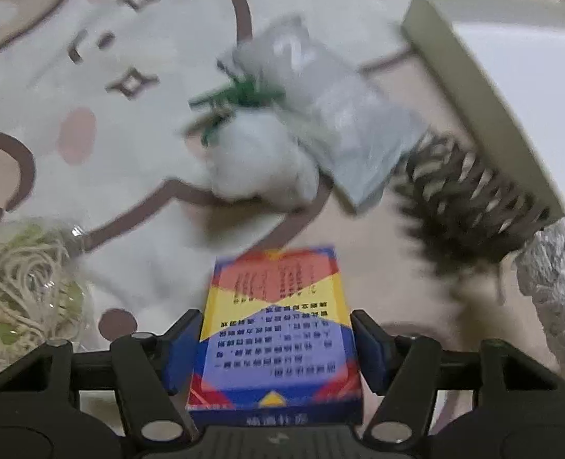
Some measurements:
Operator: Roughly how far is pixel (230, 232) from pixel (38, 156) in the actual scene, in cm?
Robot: 14.1 cm
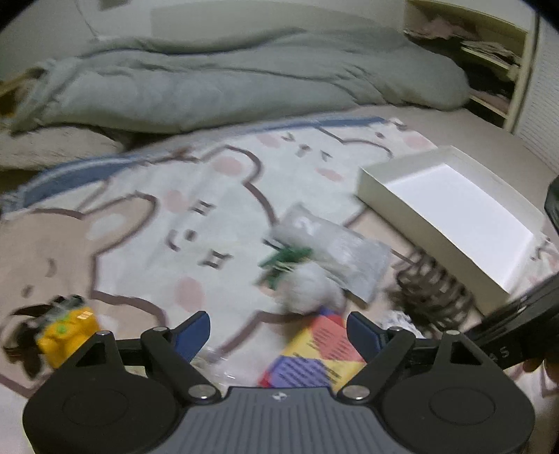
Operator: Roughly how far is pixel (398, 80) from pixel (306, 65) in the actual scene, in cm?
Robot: 38.9 cm
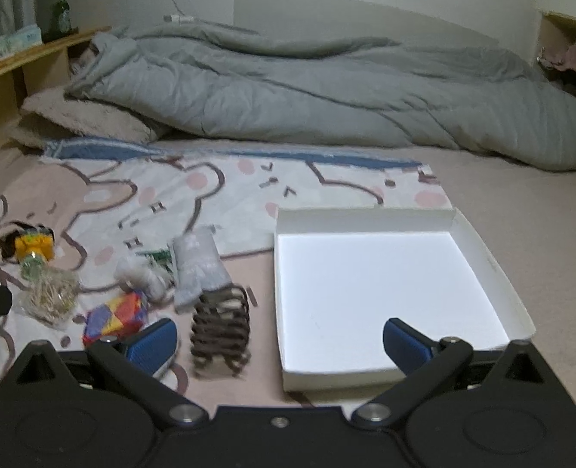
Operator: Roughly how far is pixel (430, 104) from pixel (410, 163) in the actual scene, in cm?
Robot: 23.2 cm
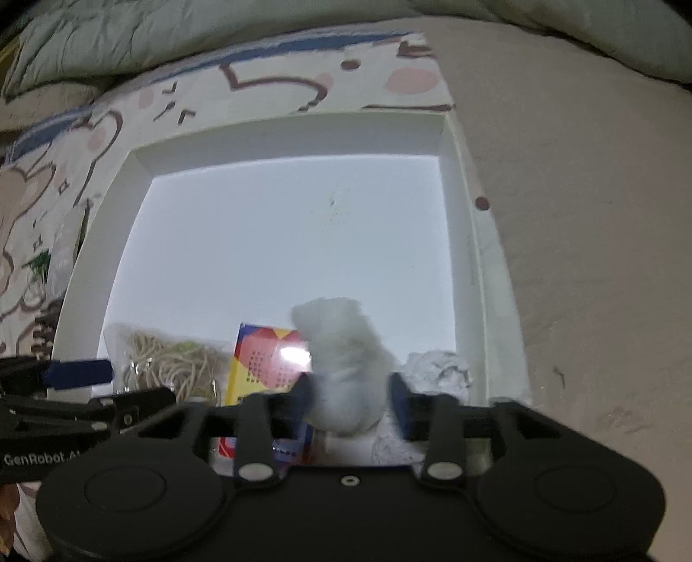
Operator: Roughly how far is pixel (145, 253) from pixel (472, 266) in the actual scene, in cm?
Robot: 28.4 cm
